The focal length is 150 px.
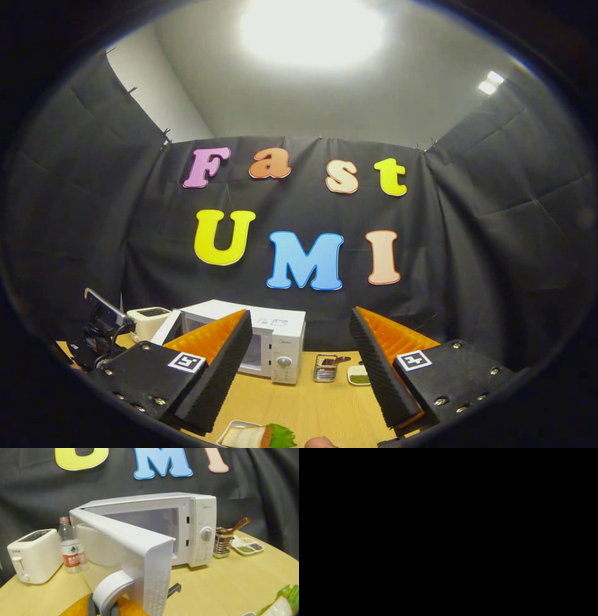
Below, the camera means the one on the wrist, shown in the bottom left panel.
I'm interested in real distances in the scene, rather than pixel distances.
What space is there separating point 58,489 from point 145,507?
545 millimetres

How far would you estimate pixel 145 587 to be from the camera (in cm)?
11.7

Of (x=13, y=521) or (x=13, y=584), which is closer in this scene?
(x=13, y=584)

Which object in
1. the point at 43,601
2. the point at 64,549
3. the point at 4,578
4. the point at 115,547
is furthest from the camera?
the point at 4,578

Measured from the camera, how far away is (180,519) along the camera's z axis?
46.7 centimetres

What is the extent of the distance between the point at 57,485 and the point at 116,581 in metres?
0.761

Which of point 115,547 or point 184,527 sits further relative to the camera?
point 184,527

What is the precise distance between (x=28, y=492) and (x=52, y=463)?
232 millimetres

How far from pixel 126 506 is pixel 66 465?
530mm

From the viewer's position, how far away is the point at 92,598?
120 mm

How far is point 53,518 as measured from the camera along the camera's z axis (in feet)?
2.244

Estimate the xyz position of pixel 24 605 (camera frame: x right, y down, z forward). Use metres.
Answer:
(-0.358, 0.275, 0.286)

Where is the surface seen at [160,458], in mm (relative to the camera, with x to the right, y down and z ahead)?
(96, -485, 786)

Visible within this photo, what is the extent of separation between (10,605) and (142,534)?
0.507m

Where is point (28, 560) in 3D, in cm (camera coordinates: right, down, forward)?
(-39.1, 11.6, 36.7)

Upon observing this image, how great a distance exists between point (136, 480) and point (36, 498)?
1.889 feet

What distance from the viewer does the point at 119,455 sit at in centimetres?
71.6

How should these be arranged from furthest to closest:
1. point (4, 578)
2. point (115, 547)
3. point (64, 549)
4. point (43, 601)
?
point (4, 578)
point (64, 549)
point (43, 601)
point (115, 547)

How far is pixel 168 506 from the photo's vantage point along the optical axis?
441 mm

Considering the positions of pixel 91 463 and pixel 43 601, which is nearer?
pixel 43 601

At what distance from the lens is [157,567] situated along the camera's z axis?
12.0cm

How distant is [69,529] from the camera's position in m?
0.502

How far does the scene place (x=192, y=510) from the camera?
1.462 feet
